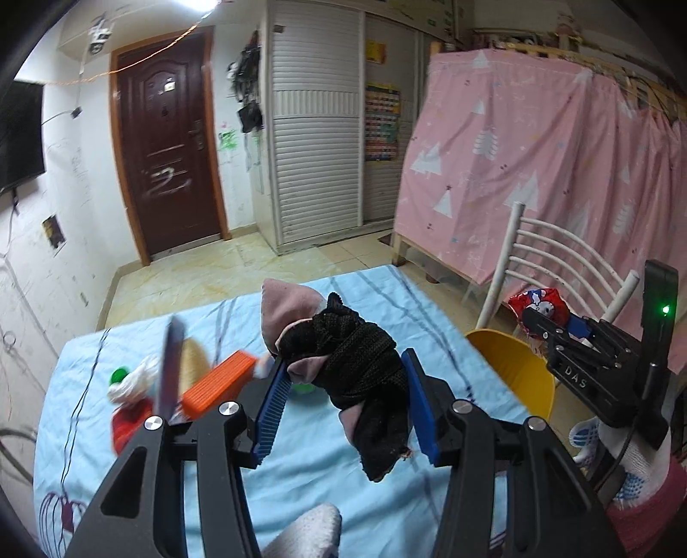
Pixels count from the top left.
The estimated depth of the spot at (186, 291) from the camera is 162.4 cm.
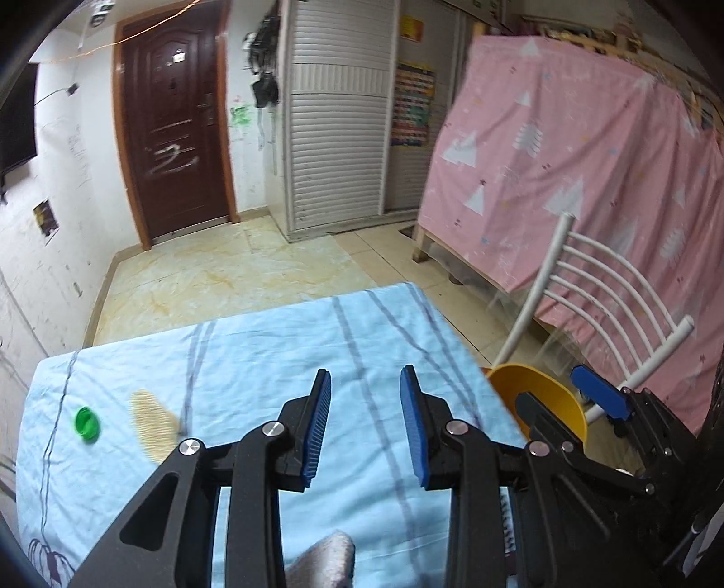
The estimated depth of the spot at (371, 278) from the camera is 163.9 cm.
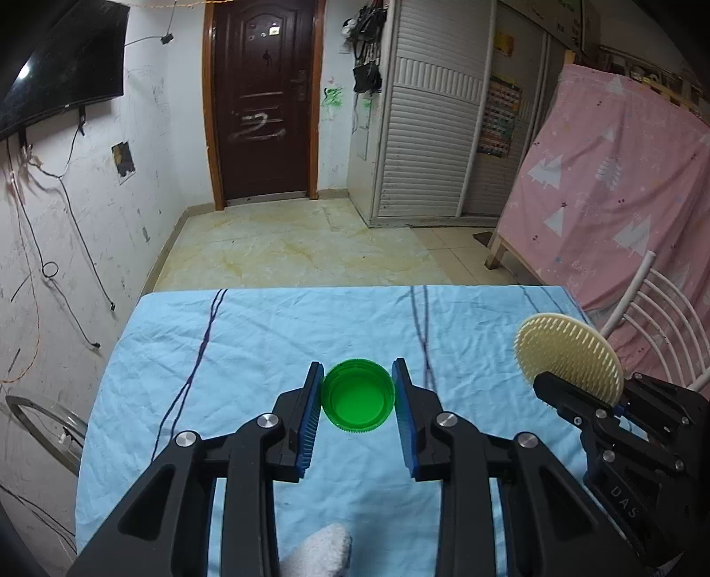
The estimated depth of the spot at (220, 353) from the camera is 21.6 cm.
